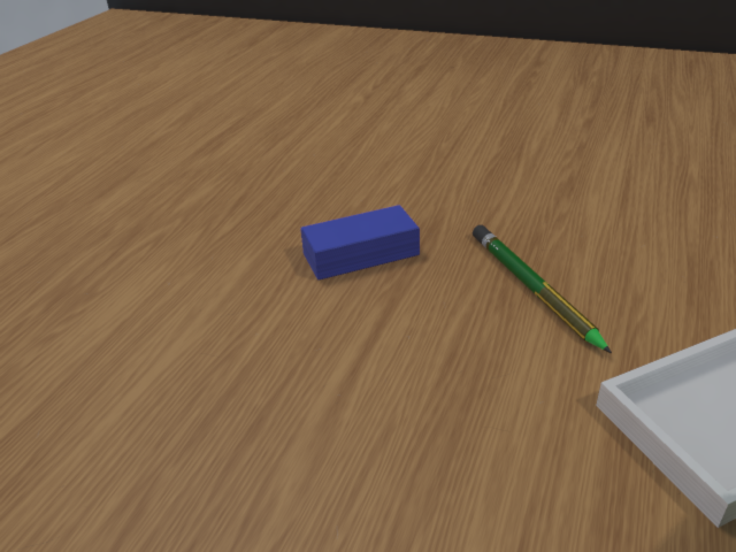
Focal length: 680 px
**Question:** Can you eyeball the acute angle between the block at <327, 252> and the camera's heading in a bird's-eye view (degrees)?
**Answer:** 71°.

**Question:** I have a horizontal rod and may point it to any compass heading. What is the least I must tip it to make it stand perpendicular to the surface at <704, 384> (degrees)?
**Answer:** 90°.

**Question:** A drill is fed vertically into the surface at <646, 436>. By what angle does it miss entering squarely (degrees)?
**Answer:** 89°.

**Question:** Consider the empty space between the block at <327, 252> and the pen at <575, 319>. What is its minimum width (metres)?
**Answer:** 0.042 m.

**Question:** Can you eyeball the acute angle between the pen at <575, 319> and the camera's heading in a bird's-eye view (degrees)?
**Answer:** 22°.

